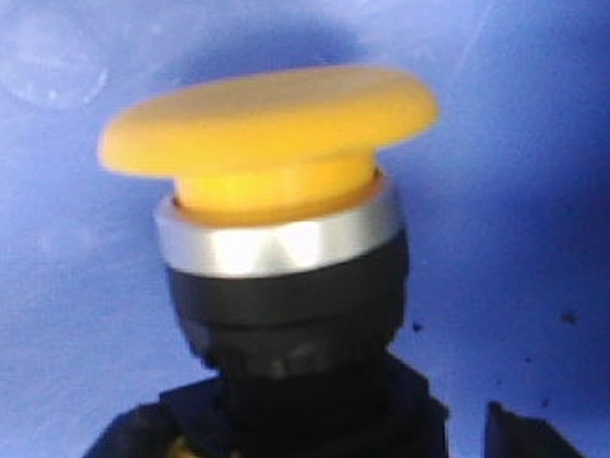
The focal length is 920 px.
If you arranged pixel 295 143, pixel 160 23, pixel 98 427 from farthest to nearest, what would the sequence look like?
1. pixel 98 427
2. pixel 160 23
3. pixel 295 143

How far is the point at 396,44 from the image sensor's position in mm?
137

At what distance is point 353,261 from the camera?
10.6cm

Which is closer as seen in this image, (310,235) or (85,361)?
(310,235)

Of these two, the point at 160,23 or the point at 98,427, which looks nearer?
the point at 160,23

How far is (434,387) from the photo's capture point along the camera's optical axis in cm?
15.6

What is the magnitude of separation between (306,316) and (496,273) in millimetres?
53

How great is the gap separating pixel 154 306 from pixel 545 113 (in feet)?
0.228

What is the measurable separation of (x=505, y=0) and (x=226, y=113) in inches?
2.10

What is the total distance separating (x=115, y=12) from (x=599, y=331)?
9.3cm

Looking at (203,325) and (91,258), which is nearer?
(203,325)

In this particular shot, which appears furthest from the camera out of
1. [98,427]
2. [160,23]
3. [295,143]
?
[98,427]

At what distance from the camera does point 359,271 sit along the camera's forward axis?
107 mm

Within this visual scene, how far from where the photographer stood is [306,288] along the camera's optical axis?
4.13 inches

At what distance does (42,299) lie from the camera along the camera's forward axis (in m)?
0.150

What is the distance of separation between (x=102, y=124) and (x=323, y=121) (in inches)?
1.99

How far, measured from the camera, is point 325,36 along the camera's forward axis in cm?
13.7

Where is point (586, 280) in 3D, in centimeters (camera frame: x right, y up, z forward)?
(4.6, -0.8, 15.0)

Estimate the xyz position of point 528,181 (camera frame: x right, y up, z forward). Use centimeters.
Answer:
(3.5, 0.7, 14.3)

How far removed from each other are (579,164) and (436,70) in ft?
0.088

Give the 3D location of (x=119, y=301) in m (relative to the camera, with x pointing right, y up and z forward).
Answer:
(-0.030, -0.012, 0.151)

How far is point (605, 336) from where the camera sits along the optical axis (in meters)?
0.154

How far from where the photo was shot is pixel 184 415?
11.9cm
